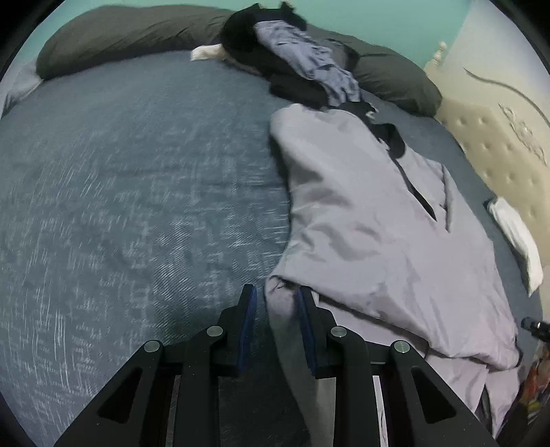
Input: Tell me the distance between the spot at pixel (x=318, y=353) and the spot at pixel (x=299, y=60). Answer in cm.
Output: 50.3
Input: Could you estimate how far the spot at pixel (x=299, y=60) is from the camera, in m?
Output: 0.342
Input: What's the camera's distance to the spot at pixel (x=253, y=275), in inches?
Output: 5.3
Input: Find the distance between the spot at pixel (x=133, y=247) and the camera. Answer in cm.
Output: 11.9
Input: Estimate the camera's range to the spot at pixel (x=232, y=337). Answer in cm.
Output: 7.7
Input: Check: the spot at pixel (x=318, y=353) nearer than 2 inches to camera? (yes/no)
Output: no
